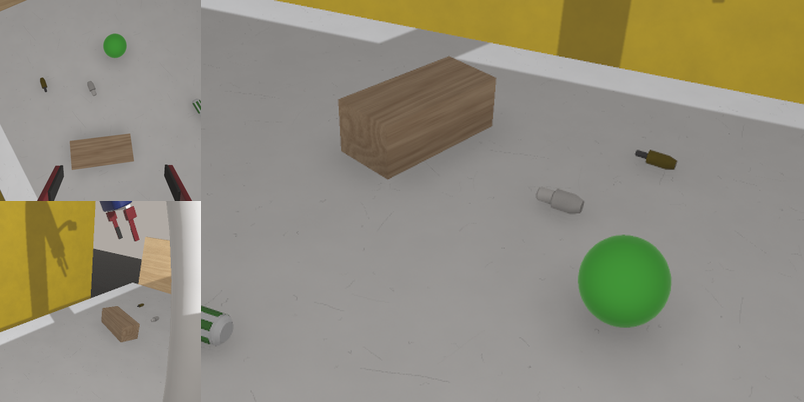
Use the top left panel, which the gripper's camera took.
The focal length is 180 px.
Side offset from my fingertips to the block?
left: 2.5 centimetres
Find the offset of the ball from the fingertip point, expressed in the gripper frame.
right: 0.3 centimetres; up: 11.7 centimetres; forward: 29.4 centimetres
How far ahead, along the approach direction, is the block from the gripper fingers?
approx. 19.7 centimetres
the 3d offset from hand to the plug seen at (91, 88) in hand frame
left: 5.0 centimetres; up: 2.2 centimetres; forward: 28.6 centimetres
